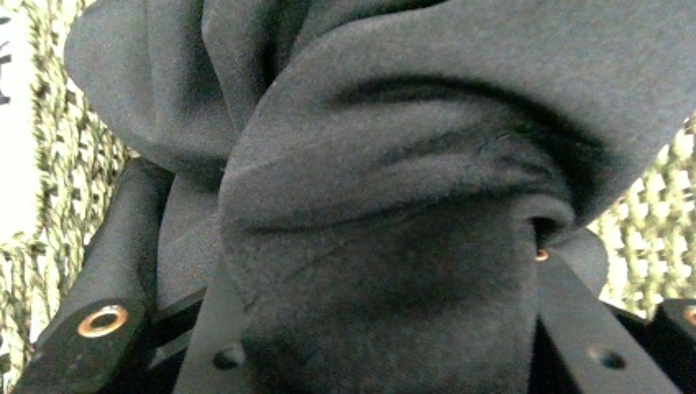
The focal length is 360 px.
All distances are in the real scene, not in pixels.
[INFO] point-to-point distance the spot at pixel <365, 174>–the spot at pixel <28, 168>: 12.7 centimetres
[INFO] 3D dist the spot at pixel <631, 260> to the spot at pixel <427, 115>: 20.4 centimetres
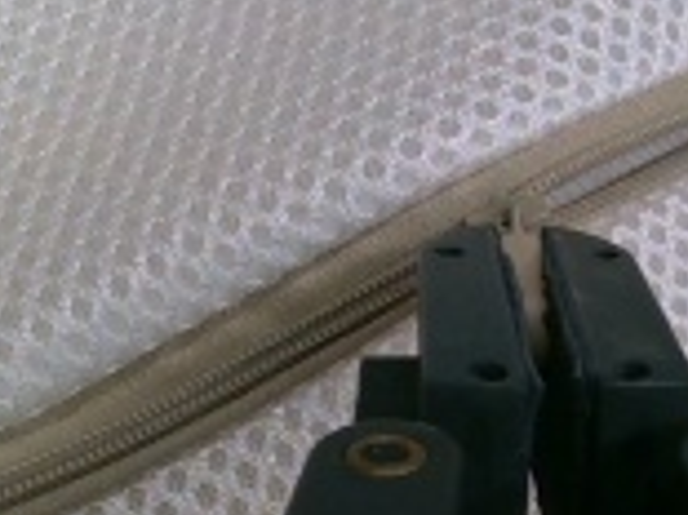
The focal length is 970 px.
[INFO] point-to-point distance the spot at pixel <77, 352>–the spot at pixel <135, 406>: 0.9 centimetres
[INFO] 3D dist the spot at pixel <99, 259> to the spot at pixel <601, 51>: 7.8 centimetres
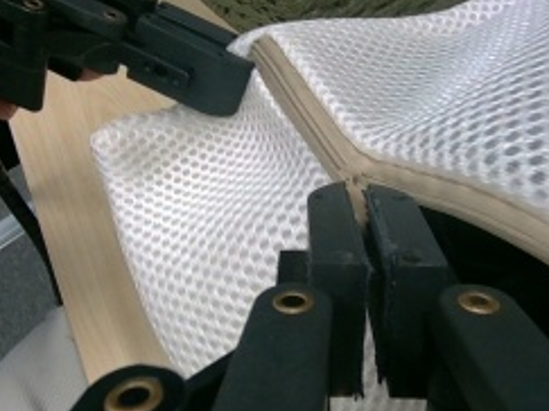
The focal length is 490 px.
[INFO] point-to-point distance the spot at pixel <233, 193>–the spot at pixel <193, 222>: 1.5 centimetres
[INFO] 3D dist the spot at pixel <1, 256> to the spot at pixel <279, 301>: 144.9 centimetres
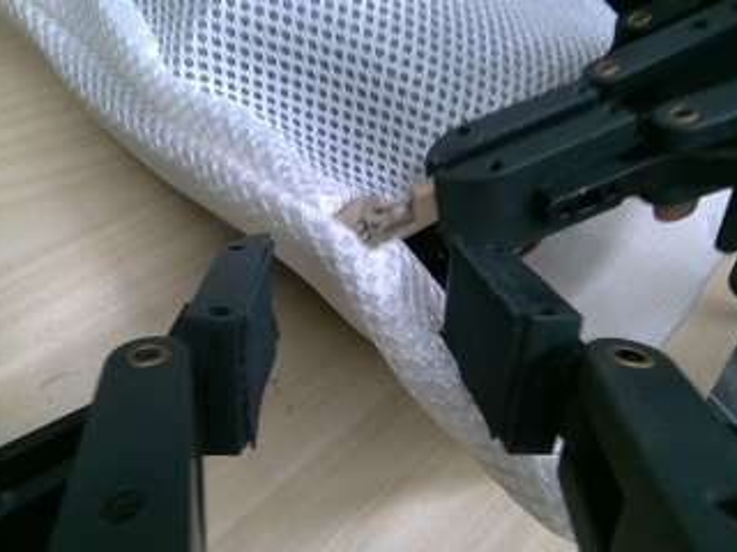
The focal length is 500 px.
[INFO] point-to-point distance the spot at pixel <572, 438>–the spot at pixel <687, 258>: 28.4 centimetres
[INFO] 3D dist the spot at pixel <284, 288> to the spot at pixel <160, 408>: 14.7 centimetres
